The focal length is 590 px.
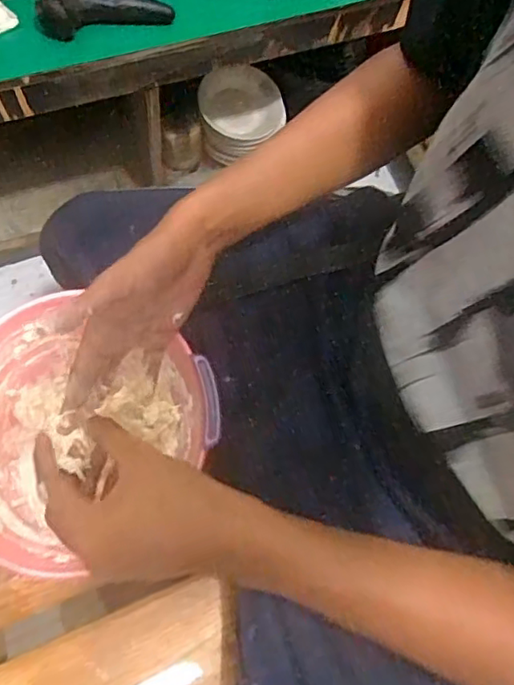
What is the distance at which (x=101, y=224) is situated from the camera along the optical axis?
2.071 ft

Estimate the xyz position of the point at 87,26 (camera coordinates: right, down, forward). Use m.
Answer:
(-0.217, -0.404, 0.671)

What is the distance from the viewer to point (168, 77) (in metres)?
0.748

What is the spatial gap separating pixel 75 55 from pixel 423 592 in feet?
2.136

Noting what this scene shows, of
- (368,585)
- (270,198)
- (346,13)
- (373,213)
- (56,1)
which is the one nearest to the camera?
(368,585)

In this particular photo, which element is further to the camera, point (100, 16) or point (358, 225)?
point (100, 16)

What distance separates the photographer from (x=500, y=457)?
1.274ft

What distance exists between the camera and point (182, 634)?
55.2cm

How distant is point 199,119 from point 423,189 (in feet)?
2.347

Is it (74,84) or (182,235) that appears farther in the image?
(74,84)

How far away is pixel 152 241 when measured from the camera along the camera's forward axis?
40.9cm

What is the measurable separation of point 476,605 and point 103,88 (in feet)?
2.192

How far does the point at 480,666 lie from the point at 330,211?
1.057ft

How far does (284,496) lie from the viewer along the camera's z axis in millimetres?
492

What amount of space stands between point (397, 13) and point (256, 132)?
1.067 ft

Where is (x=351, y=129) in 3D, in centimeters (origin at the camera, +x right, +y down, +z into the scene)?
(7.4, -16.8, 44.0)

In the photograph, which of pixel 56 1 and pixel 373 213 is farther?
pixel 56 1

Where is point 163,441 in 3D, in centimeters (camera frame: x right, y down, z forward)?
(-8.4, 7.8, 55.5)

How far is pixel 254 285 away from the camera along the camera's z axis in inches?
20.68

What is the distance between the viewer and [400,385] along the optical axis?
44.5 centimetres

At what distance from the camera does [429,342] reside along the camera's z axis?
1.408 feet

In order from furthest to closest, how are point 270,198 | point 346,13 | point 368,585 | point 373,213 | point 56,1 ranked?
point 346,13 → point 56,1 → point 373,213 → point 270,198 → point 368,585

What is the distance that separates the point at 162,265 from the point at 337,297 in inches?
6.53
